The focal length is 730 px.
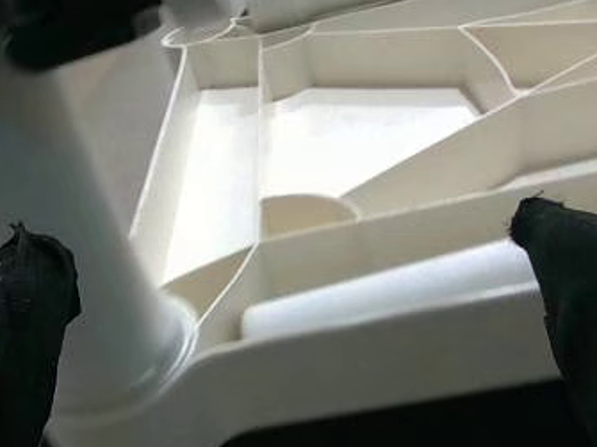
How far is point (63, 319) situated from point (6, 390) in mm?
22

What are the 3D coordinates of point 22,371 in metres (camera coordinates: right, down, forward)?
(-0.032, 0.017, 0.082)

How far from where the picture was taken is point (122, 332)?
0.21 meters

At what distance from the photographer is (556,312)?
101mm

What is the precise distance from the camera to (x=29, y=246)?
0.09 m

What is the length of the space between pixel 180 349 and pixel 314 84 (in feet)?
0.92

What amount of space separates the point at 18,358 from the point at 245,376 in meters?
0.14

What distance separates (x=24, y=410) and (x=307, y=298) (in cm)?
14.0

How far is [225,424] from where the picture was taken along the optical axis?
224mm

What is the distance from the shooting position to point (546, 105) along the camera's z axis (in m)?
0.31

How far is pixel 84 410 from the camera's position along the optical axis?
0.711 ft

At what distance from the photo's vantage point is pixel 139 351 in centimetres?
21.5

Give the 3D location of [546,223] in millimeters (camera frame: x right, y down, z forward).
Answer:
(35, 0, 106)

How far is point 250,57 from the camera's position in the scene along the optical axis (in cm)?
47.6

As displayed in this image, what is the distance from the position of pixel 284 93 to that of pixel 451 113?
118 mm

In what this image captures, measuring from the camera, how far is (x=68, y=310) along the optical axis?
0.10 meters

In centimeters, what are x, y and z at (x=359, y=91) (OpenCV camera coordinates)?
(3.7, -8.3, 45.0)

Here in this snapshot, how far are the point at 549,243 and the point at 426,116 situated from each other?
303 millimetres
